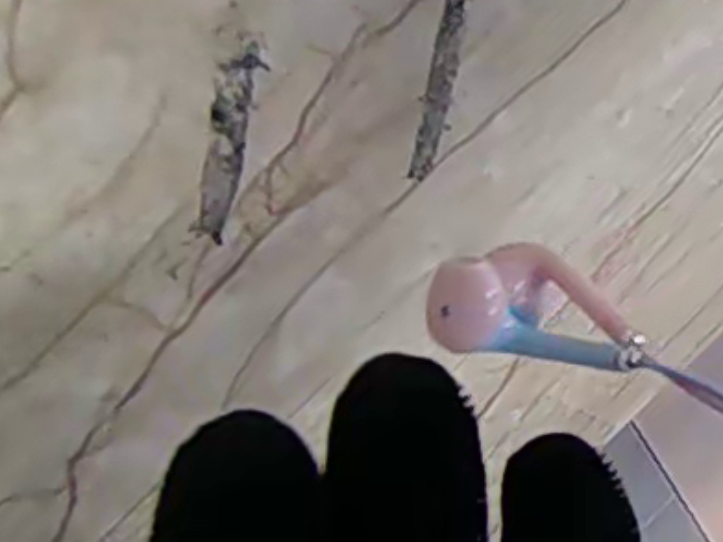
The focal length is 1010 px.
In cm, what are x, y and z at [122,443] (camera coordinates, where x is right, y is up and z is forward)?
(-4.7, -3.7, 23.3)

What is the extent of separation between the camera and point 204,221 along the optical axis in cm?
20.8

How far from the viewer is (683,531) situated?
54.9 cm

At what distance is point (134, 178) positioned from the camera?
189mm

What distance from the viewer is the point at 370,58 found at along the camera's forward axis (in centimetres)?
21.0

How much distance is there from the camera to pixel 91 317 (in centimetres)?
20.3

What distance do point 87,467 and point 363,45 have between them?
0.341 ft

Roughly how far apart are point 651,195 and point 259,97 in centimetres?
19.8

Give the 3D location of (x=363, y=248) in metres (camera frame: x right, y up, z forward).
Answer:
(0.002, 0.005, 0.249)

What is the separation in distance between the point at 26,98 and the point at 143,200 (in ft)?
0.104

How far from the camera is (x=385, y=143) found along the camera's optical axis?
0.755 ft

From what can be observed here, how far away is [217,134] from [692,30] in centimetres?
16.6

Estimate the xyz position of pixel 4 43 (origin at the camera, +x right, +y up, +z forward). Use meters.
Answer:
(-0.045, 0.030, 0.159)

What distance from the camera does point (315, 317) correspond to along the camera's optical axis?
0.833 feet

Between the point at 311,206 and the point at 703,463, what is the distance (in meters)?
0.426

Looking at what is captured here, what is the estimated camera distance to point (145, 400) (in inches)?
9.01

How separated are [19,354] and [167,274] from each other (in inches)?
1.13

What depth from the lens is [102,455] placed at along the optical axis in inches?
9.08
